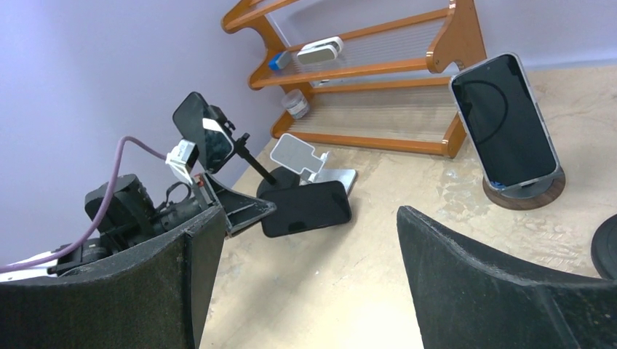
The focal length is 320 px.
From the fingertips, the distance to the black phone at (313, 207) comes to 14.6 inches.
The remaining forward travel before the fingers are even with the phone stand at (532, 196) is 5.8 inches.
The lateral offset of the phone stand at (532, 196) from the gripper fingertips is 10.9 inches right.
